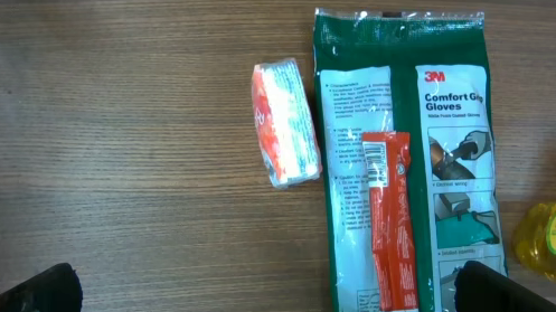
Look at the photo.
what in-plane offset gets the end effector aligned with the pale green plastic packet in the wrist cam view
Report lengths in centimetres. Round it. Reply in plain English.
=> Shift it 10 centimetres right and 1 centimetre up.
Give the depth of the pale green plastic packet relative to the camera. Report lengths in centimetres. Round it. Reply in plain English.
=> Around 26 centimetres.
